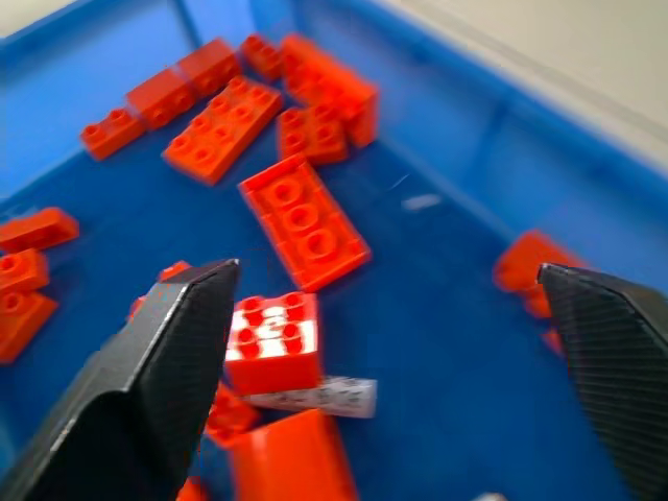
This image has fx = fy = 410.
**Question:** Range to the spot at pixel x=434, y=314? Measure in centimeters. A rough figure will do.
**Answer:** 15 cm

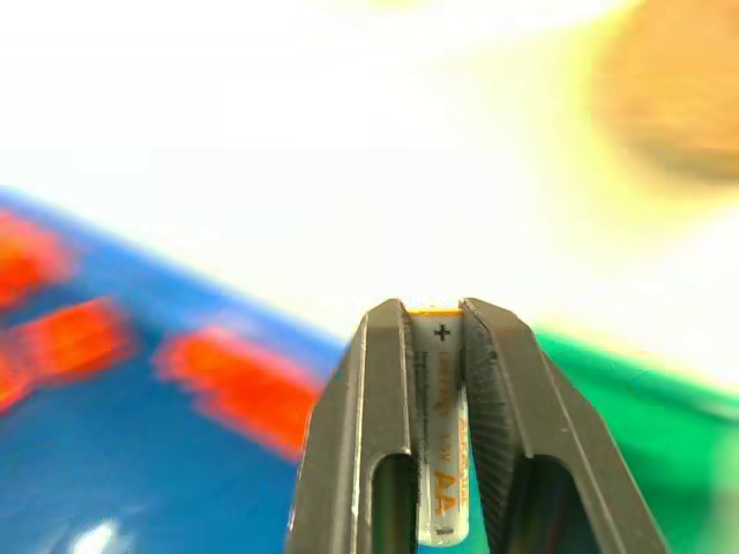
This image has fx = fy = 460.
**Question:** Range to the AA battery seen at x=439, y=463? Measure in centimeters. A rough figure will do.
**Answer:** 10 cm

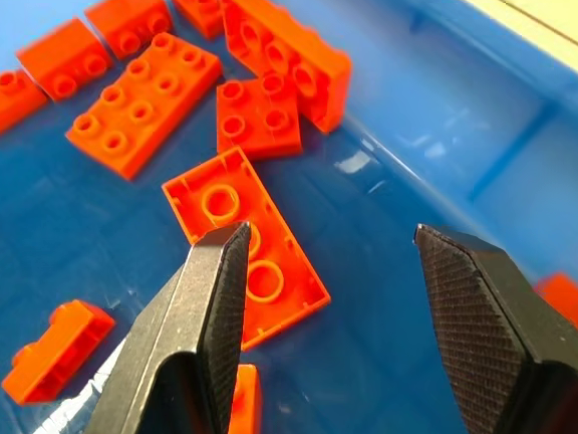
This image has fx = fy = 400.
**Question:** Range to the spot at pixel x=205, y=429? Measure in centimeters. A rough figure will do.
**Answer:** 7 cm

